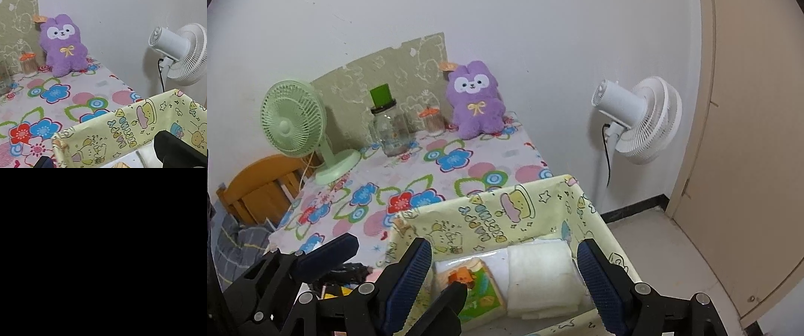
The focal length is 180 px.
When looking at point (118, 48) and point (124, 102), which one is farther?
point (118, 48)

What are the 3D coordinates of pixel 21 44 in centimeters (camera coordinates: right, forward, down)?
(-29.3, 59.2, -14.8)

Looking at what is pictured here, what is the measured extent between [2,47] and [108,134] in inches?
21.17

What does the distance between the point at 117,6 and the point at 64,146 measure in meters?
0.633

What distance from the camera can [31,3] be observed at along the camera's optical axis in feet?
1.787

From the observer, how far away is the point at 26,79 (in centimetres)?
55.5

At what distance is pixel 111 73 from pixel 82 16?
0.275m

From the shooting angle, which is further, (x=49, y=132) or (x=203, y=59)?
(x=203, y=59)

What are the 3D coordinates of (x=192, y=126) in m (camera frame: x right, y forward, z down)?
(0.127, 0.229, 0.059)

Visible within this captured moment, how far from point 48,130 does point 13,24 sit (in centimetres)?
42.0

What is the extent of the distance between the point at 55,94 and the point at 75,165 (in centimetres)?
26.5

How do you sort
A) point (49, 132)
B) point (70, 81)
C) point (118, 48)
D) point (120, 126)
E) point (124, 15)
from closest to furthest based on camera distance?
point (120, 126) < point (49, 132) < point (70, 81) < point (124, 15) < point (118, 48)

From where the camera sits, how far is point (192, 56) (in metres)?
0.639

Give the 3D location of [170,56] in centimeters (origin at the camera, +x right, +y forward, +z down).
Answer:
(27.0, 69.5, -11.8)

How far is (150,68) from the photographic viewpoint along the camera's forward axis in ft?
2.950

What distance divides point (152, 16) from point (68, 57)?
46.4 centimetres

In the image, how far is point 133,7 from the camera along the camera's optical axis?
712 millimetres

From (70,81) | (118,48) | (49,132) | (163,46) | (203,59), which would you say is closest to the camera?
(49,132)

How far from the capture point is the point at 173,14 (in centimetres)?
80.5

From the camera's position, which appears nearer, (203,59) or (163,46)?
(203,59)

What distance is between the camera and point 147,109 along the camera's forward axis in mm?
237

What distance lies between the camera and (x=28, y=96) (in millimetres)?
464

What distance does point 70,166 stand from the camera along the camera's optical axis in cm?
17.5
